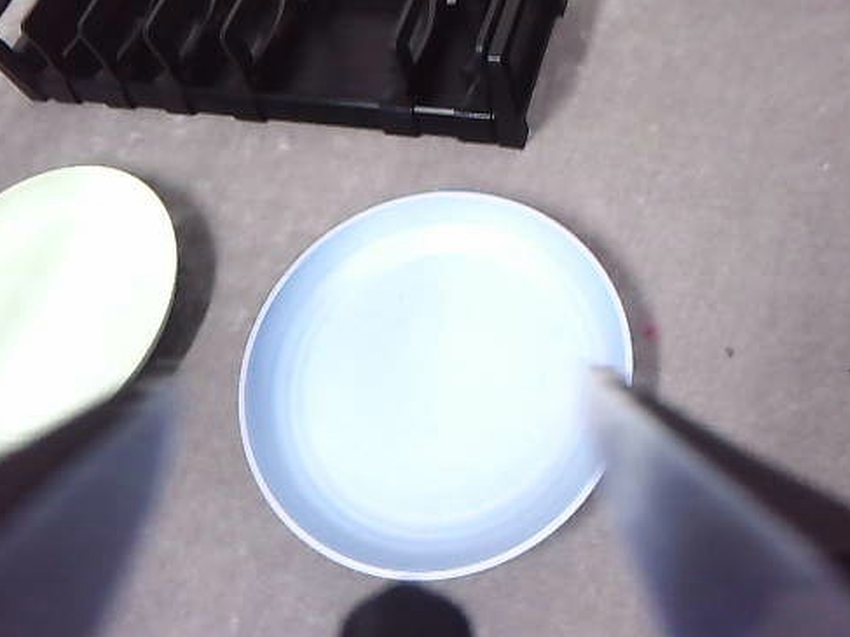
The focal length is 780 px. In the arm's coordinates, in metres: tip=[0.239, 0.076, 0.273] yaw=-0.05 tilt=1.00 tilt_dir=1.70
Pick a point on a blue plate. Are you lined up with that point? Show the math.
Blue plate: at (437, 377)
Going straight down, the gripper lands at: (547, 624)
Gap right in the image ≈ -0.045 m
Gap up in the image ≈ 0.116 m
Image right, in the arm's axes = (cos(yaw), sin(yaw)) = (cos(-0.05), sin(-0.05)) = (0.999, -0.050)
Image up, in the arm's axes = (-sin(yaw), cos(yaw)) = (0.050, 0.999)
Move = gap right · image right + gap up · image up = -0.045 · (0.999, -0.050) + 0.116 · (0.050, 0.999) = (-0.039, 0.118) m
New position = tip + move = (0.239, 0.076) + (-0.039, 0.118) = (0.200, 0.194) m
Length of the move = √((-0.039)² + 0.118²) = 0.124 m
Lined up (within 0.02 m)? 0.124 ≥ 0.02, so no
